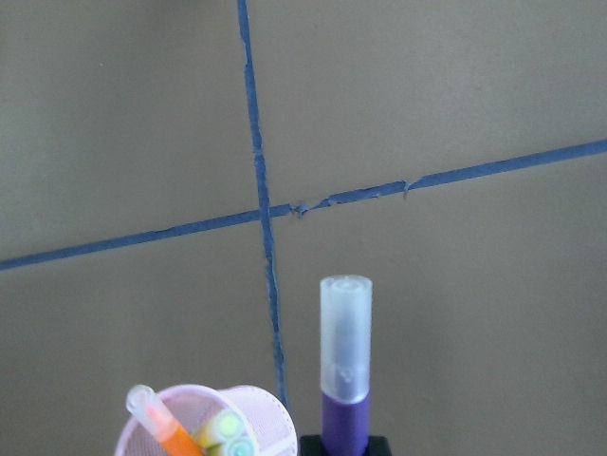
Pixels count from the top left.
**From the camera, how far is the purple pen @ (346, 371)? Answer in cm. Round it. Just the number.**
14

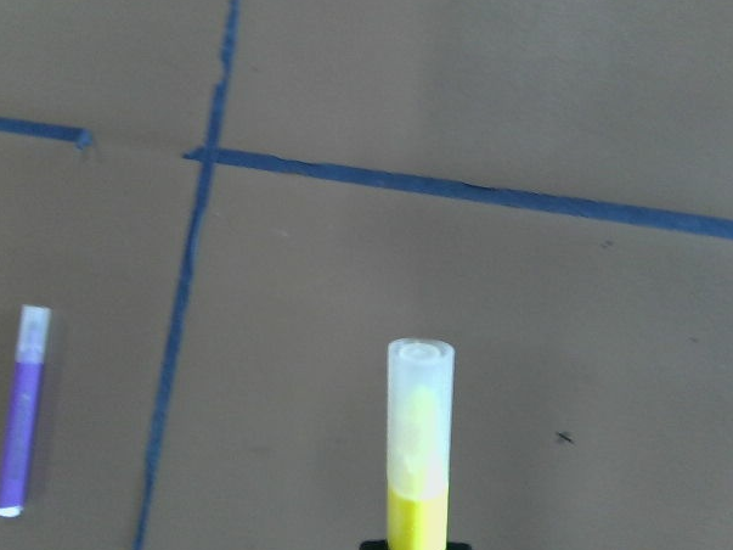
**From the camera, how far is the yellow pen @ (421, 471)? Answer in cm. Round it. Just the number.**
13

